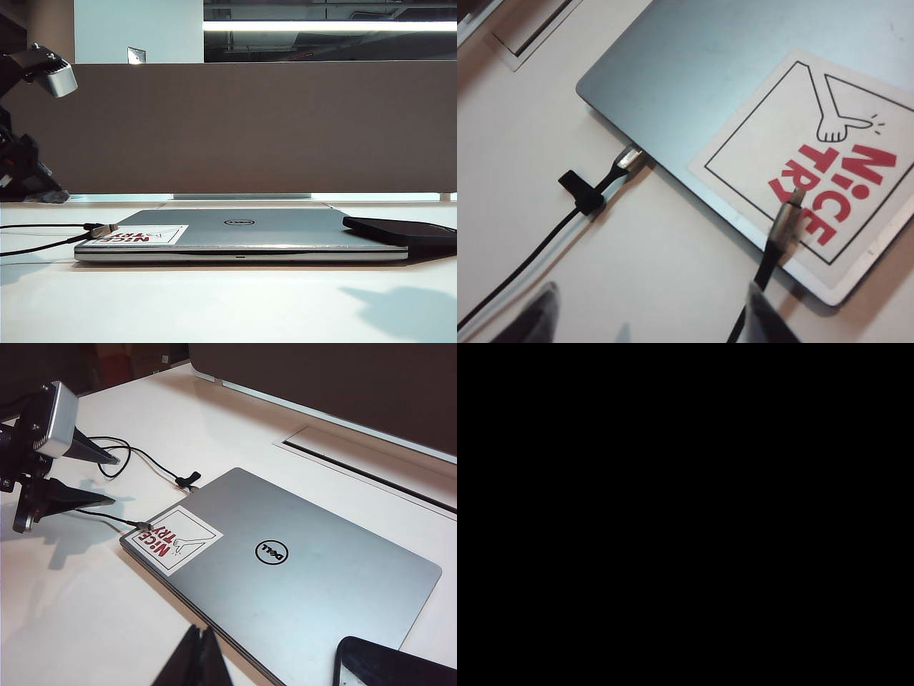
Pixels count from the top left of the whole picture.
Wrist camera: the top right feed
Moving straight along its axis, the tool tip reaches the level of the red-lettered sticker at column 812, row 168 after 7.2 cm.
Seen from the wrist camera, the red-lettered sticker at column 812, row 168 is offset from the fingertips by 6.8 cm right.
